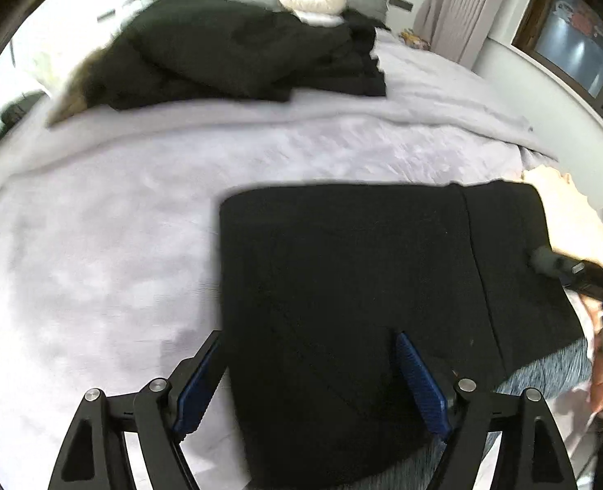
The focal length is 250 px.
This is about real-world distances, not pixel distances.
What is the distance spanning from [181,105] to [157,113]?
33mm

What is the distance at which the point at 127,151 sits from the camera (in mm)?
234

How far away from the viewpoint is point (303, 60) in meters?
0.274

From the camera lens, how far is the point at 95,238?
0.578ft

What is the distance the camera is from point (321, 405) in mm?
113

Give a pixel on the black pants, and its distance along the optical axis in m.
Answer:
(351, 297), 0.147 m

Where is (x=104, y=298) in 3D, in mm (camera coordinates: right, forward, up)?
(-155, 151, -38)

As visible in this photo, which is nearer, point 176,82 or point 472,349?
point 472,349

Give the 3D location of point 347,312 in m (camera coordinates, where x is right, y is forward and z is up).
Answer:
(0.026, 0.142, -0.039)

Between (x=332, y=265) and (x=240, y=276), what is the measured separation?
0.193 ft

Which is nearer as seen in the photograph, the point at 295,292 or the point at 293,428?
the point at 293,428

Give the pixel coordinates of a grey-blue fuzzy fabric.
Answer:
[547,371]

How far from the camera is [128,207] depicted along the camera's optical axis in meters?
0.197

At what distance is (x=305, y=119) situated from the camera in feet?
0.959

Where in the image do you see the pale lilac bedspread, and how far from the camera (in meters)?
(105, 240), 0.177 meters

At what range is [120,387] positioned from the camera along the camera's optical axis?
0.119 m

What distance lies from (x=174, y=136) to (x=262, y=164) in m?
0.121

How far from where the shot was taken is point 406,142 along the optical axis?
0.974 ft

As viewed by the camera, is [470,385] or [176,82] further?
[176,82]

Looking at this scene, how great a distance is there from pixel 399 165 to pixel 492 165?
0.695 ft
